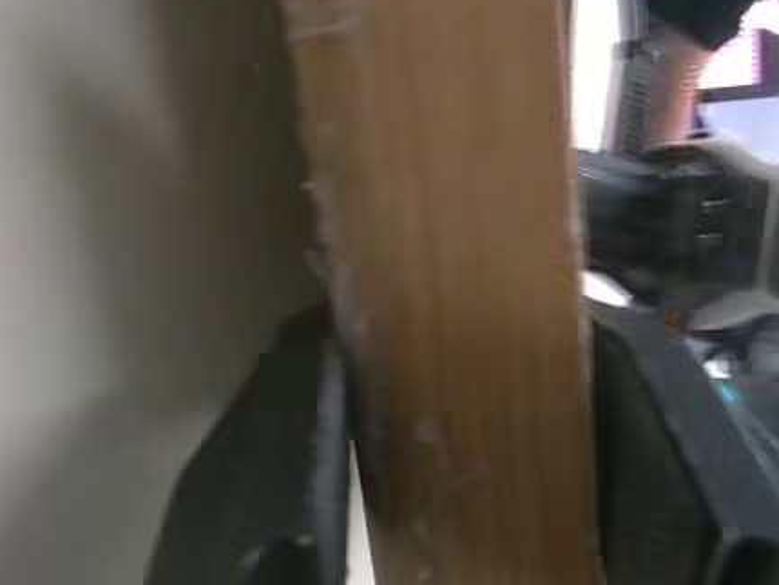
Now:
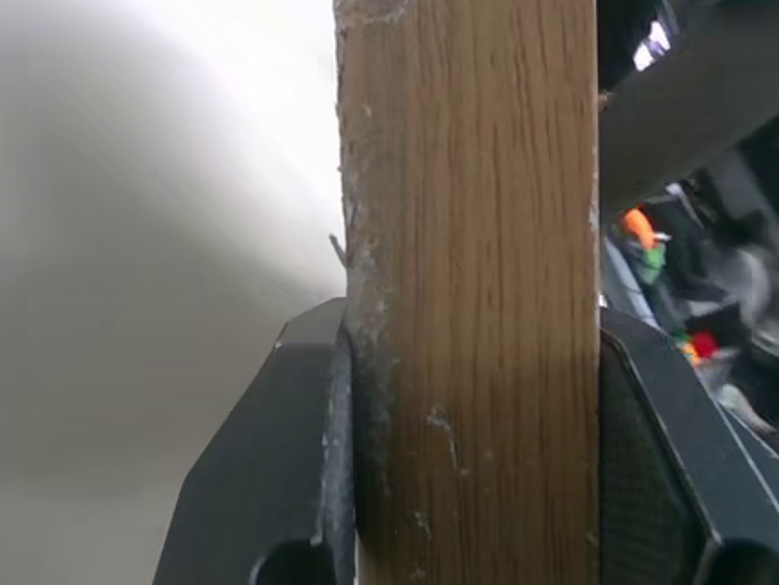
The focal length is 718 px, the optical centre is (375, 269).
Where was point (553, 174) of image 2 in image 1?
moved
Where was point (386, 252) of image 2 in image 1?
moved
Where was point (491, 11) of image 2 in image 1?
moved
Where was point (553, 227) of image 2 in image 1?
moved
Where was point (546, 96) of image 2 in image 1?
moved
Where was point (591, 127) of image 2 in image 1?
moved
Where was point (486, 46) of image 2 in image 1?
moved
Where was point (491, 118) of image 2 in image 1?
moved
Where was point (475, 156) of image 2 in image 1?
moved
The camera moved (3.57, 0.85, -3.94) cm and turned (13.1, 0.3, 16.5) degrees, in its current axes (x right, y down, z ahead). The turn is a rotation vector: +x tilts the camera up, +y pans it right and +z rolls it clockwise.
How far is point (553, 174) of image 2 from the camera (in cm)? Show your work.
Match in image 1: it moved, so can't triangulate
Depth by eye ≈ 7.4 cm
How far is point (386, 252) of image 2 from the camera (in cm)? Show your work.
Match in image 1: it moved, so can't triangulate
Depth by eye ≈ 7.4 cm
